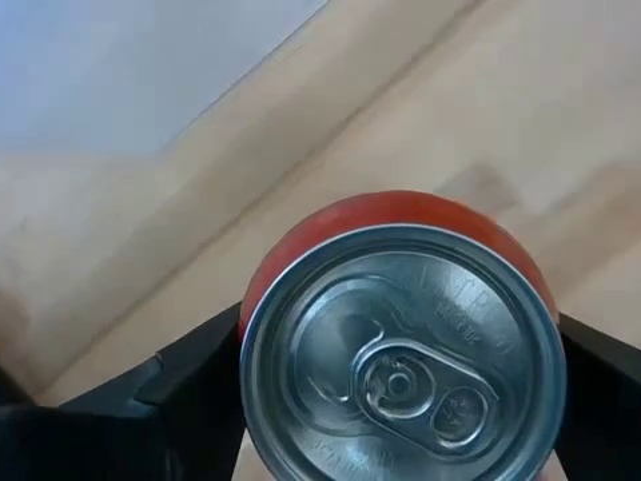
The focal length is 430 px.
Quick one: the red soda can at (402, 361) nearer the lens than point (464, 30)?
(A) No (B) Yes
B
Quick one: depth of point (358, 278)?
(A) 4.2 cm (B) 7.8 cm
B
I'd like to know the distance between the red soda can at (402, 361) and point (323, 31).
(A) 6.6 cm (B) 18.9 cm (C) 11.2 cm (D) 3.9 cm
B
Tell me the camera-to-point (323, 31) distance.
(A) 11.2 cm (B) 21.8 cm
B
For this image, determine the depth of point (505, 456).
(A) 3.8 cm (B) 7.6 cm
B
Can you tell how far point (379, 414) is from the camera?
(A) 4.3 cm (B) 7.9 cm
B
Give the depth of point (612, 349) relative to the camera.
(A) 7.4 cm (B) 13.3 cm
A
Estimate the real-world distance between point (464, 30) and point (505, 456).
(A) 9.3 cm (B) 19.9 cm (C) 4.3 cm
B
